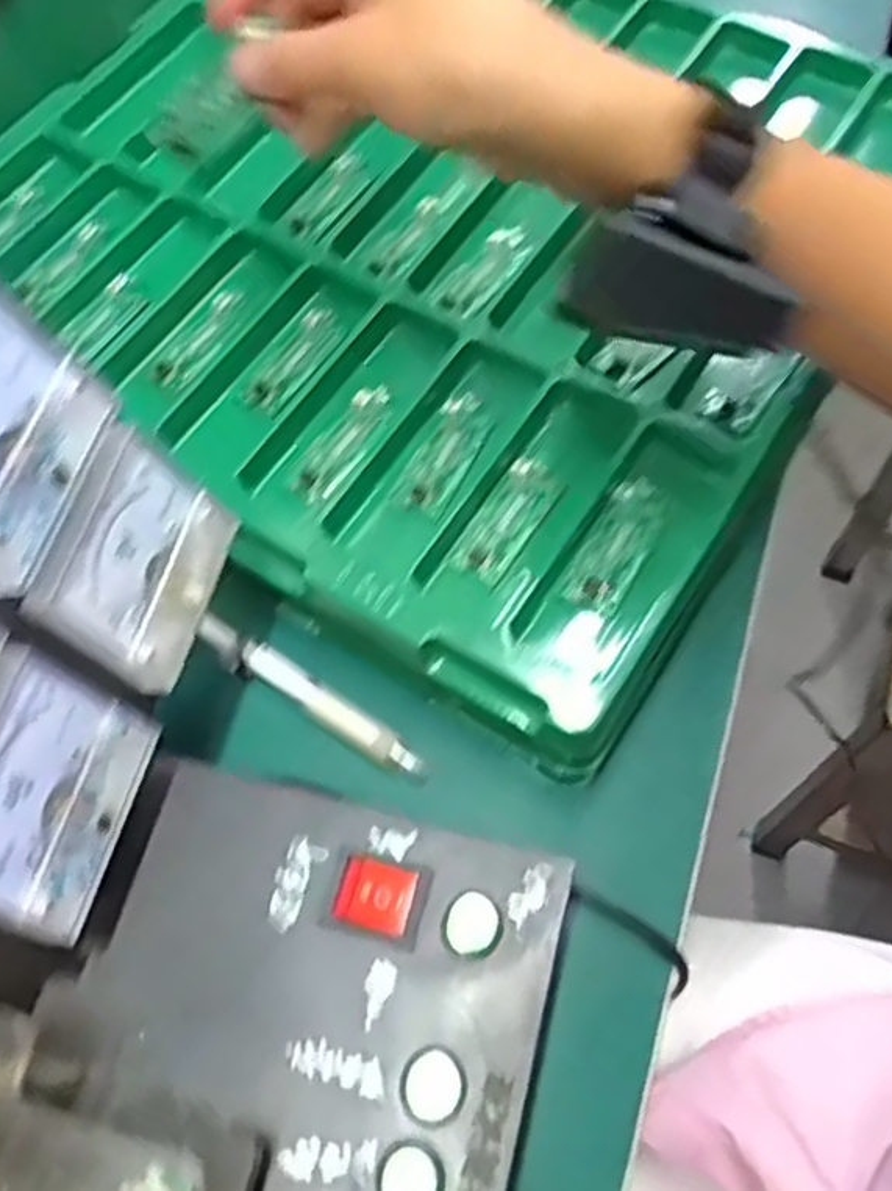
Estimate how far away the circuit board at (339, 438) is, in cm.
39.6
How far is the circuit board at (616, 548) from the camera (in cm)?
36.9
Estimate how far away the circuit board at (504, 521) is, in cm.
37.6
